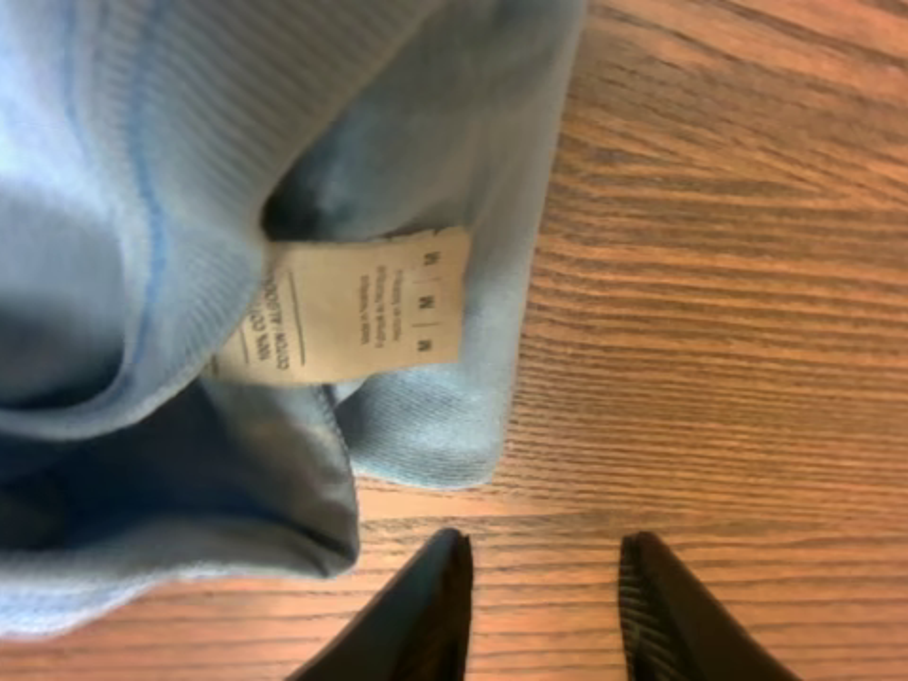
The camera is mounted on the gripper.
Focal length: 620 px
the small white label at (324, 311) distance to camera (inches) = 4
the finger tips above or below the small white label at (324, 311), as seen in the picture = below
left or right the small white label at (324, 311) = left
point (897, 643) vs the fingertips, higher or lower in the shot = lower
